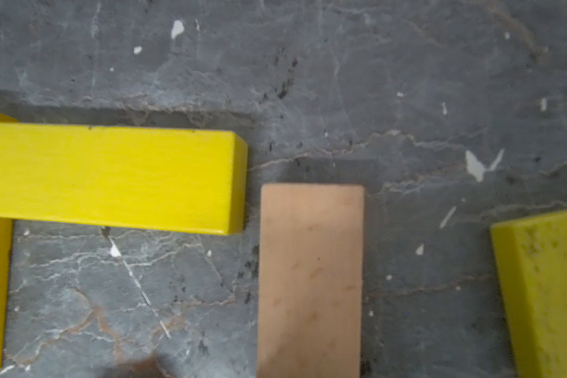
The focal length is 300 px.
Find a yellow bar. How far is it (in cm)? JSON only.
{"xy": [104, 179], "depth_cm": 9.2}
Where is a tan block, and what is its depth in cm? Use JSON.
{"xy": [310, 278], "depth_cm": 8.2}
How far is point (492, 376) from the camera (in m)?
0.093
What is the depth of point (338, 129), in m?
0.098
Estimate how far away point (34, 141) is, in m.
0.095
